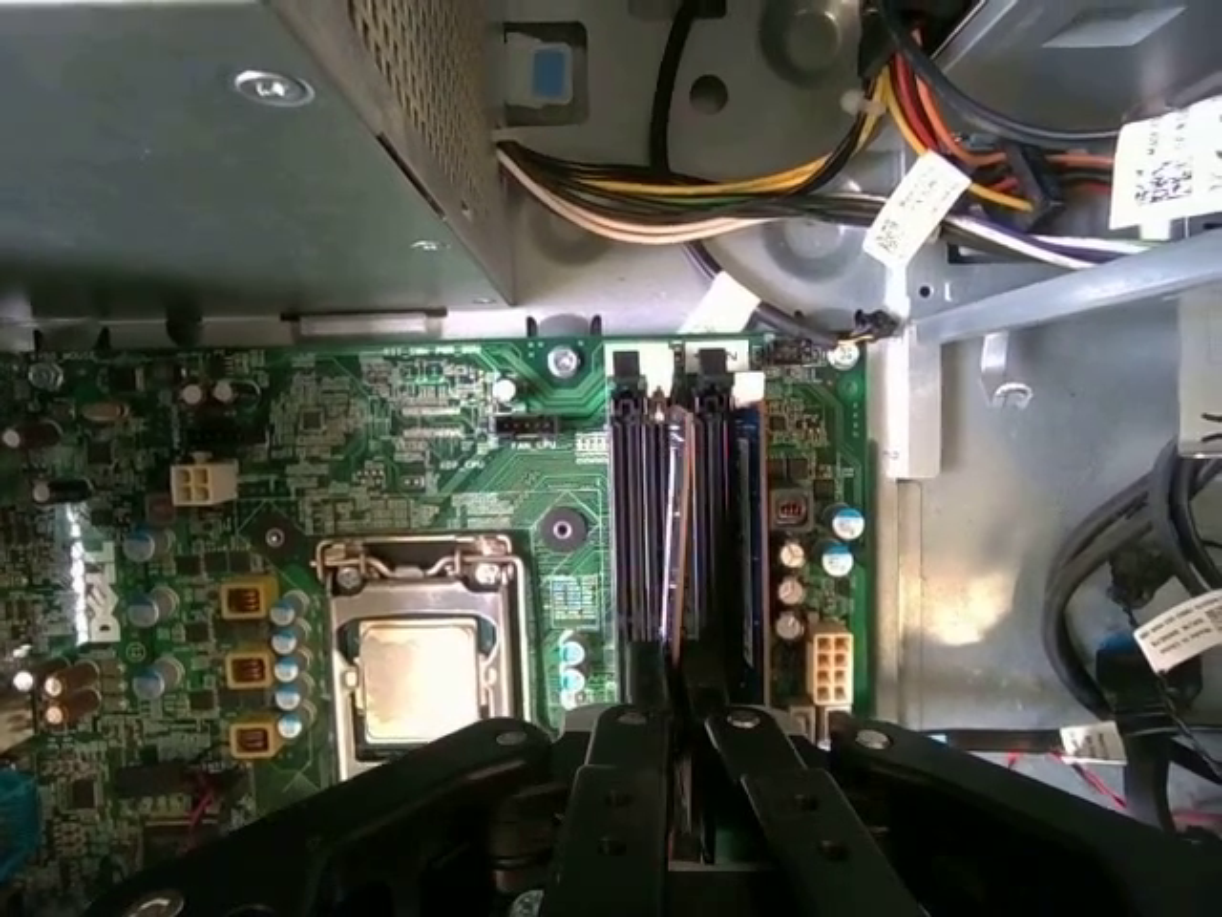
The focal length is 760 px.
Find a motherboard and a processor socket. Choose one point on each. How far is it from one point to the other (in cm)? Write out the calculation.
Motherboard: pixel (287, 564), depth ≈ 19.6 cm
Processor socket: pixel (426, 610), depth ≈ 19.4 cm
Gap across the image ≈ 3.9 cm
Depth gap = 19.6 − 19.4 = 0.2 cm
Total distance = √(gap across the image² + depth gap²) = √(3.9² + 0.2²) = 3.9 cm
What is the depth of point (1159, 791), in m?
0.17
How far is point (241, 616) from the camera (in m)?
0.19
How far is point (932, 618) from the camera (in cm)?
21.9
